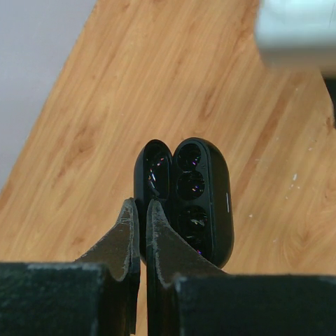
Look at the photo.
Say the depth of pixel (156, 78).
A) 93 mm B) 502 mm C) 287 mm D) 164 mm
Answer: B
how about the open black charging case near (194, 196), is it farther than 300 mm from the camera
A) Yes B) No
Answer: B
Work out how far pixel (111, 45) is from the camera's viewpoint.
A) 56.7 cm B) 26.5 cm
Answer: A
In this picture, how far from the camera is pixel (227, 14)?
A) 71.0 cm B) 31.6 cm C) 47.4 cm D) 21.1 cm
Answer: C
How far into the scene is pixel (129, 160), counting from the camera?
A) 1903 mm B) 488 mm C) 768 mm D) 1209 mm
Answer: B
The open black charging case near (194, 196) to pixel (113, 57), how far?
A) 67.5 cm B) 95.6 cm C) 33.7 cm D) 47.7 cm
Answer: D
